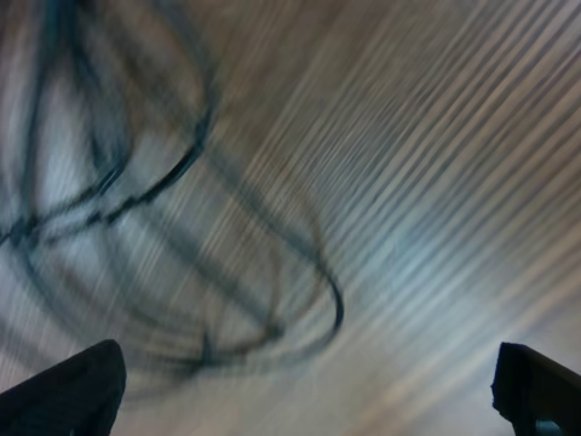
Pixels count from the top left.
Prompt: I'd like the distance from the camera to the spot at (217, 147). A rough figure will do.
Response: 0.15 metres from the camera.

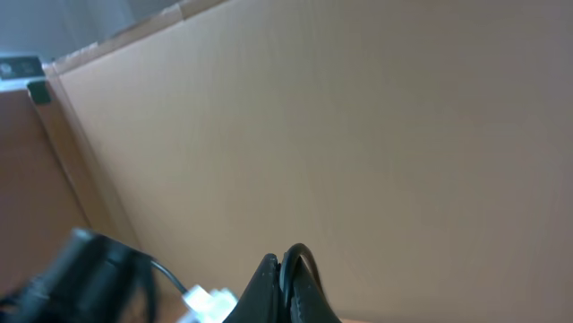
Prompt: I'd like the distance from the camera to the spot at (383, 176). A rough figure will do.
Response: 0.55 metres from the camera.

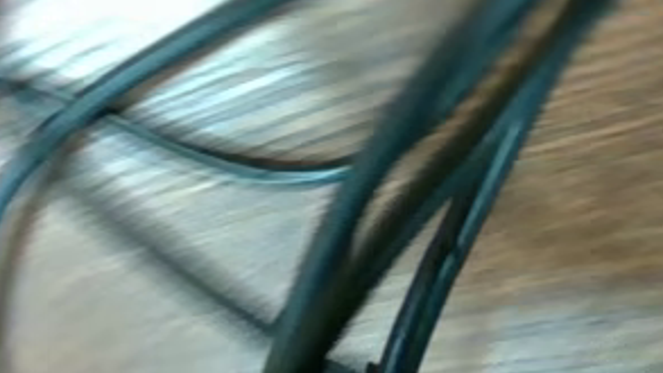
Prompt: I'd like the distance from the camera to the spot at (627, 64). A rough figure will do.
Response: 0.09 metres from the camera.

